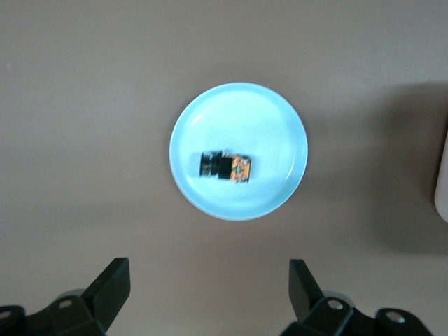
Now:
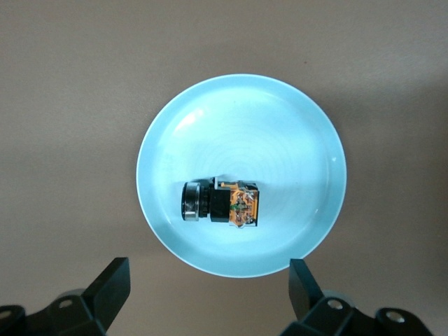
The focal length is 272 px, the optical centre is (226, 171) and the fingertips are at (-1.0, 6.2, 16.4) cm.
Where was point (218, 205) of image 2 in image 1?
[223, 167]
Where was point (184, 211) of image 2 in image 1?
[201, 170]
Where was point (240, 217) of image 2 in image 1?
[238, 176]
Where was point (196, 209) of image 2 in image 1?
[209, 169]
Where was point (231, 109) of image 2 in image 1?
[235, 105]
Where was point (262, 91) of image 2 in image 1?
[257, 95]
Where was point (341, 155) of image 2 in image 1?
[304, 139]
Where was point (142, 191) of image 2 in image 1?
[172, 156]
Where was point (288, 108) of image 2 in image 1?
[272, 107]
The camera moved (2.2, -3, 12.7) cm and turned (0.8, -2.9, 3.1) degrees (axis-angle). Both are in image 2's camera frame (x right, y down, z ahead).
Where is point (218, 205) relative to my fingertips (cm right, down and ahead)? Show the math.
In image 1: (223, 167)
Lens distortion: small
Corrected for the turn = (223, 167) rotated by (-0.8, 2.9, -3.1) degrees = (237, 171)
Disparity in y = 171 - 205 = -34 px
Pixels from centre = 171 - 171 = 0 px
Depth = (focal length × move down - pixels from centre × move ahead) / disparity = (272 × (-3) - 0 × 12.7) / (-34) = (-816 - 0) / (-34) = -816 / (-34) = 24.0 cm
Right of the camera = (x - centre x) × depth / focal length = (218 - 226) × 24.0 / 272 = -0.7 cm
Down from the camera = (y - centre y) × depth / focal length = (205 - 171) × 24.0 / 272 = 3.0 cm
Offset = (right, down, depth) - fingertips = (-0.7, 3.0, 24.0) - (-1.0, 6.2, 16.4) = (0.3, -3.2, 7.6) cm
Is that point where the fingertips would close? no
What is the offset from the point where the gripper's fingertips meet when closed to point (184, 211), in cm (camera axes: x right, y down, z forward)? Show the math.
In image 1: (201, 170)
Lens distortion: small
Corrected for the turn = (201, 170) rotated by (-0.8, 2.9, -3.1) degrees = (215, 175)
Disparity in y = 175 - 211 = -36 px
Pixels from centre = 175 - 171 = 4 px
Depth = (focal length × move down - pixels from centre × move ahead) / disparity = (272 × (-3) - 4 × 12.7) / (-36) = (-816 - 50.8) / (-36) = -866.8 / (-36) = 24.1 cm
Right of the camera = (x - centre x) × depth / focal length = (184 - 226) × 24.1 / 272 = -3.7 cm
Down from the camera = (y - centre y) × depth / focal length = (211 - 171) × 24.1 / 272 = 3.5 cm
Offset = (right, down, depth) - fingertips = (-3.7, 3.5, 24.1) - (-1.0, 6.2, 16.4) = (-2.7, -2.7, 7.7) cm
Is that point where the fingertips would close? no
